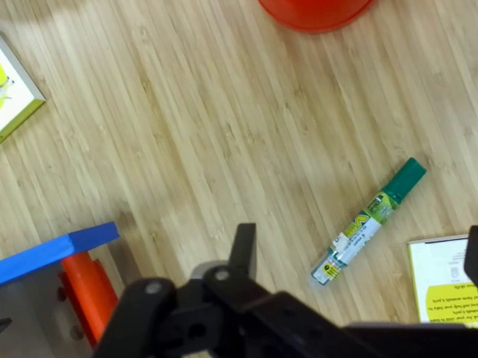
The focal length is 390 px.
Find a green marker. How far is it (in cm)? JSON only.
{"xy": [344, 249], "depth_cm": 31.2}
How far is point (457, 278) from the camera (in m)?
0.311
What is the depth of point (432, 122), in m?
0.318
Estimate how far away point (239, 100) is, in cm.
33.8
